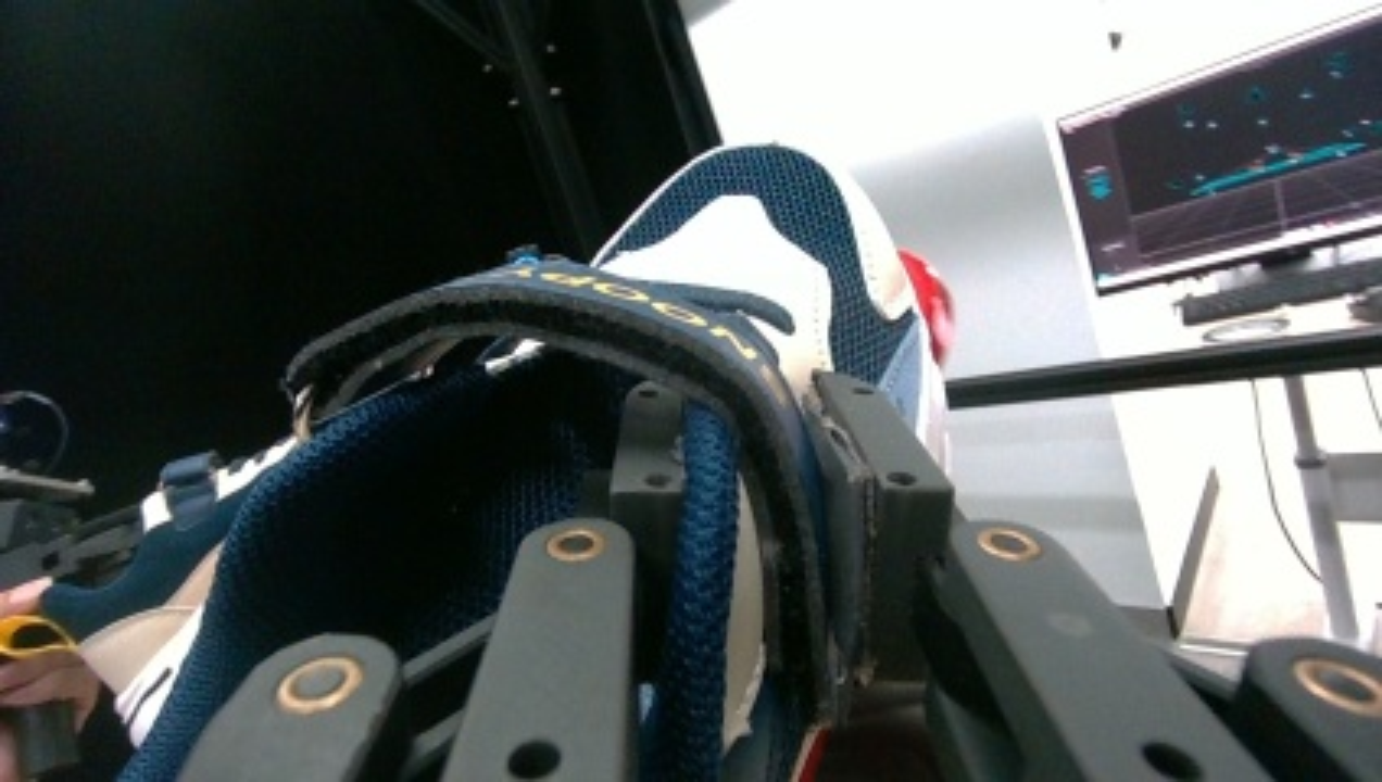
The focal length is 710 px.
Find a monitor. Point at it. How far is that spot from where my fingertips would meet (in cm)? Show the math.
Where the fingertips would meet: pixel (745, 431), depth ≈ 11.2 cm
Monitor: pixel (1220, 167), depth ≈ 126.8 cm
Ahead = object depth − fingertip depth = 126.8 − 11.2 = 115.6 cm
Right of the fingertips ≈ 95.0 cm
Down from the fingertips ≈ -40.7 cm
Straight-line distance = √(ahead² + right² + down²) = √(115.6² + 95.0² + (-40.7)²) = 155.1 cm
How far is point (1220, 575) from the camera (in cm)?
167.6
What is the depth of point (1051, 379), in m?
0.984
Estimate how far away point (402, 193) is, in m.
1.357
